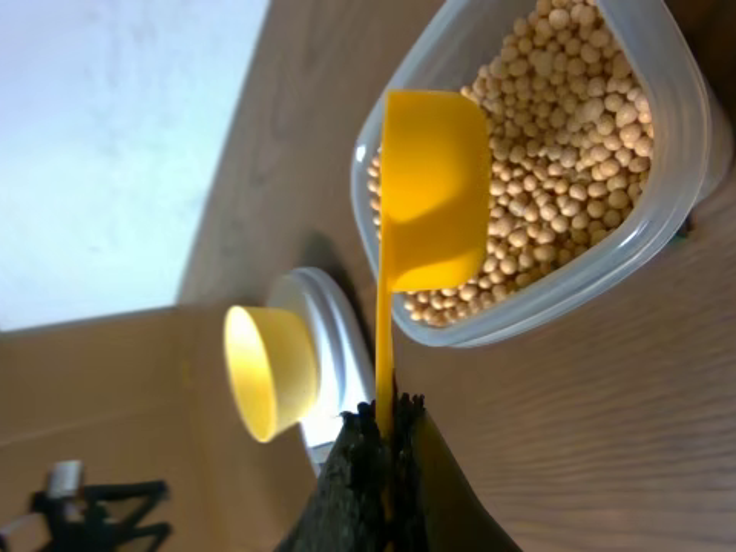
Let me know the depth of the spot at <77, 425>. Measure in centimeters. ~103.0 centimeters
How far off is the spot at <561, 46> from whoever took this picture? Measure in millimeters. ~173 millimeters
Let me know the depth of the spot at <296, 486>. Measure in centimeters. ~61.6 centimeters
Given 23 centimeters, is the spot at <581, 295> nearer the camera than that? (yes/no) Yes
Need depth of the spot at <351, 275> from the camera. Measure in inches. ~16.8 inches
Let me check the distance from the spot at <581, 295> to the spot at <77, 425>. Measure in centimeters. ~113.9 centimeters
